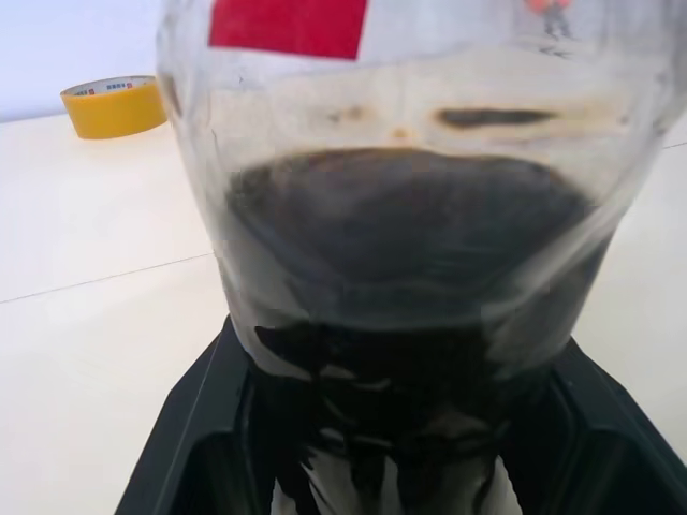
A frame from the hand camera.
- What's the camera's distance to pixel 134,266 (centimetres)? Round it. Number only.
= 21
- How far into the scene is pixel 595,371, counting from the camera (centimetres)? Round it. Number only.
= 7
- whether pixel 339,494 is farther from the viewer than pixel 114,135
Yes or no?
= no
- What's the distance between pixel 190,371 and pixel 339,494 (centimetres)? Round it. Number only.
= 3
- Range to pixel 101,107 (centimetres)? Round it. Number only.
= 37
